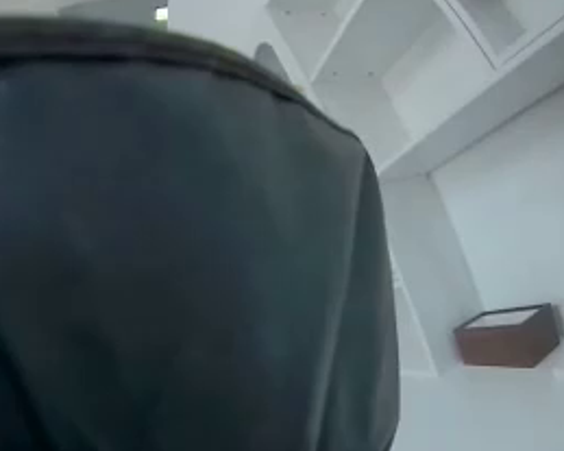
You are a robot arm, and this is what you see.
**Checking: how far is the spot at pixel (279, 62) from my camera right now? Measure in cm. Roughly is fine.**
98 centimeters.

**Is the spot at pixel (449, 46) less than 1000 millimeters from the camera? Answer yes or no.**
Yes.

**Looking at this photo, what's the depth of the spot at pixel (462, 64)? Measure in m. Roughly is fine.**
0.73 meters.

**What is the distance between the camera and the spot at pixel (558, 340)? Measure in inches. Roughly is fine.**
22 inches.

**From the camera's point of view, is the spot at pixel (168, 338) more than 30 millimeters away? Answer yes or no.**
Yes.

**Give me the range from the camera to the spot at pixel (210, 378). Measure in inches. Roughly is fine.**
2 inches.

